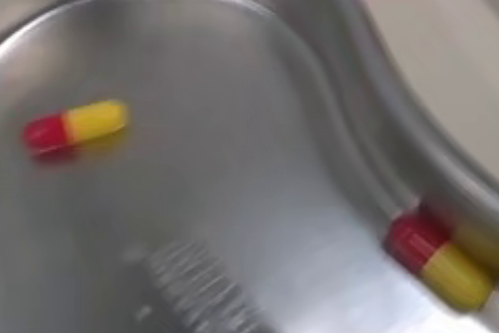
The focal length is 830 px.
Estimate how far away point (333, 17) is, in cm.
17.3
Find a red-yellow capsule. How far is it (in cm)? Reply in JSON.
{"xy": [422, 245], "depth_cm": 15.8}
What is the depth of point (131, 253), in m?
0.17
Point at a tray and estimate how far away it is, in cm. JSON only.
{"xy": [205, 245], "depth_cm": 16.8}
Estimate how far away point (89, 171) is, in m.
0.18
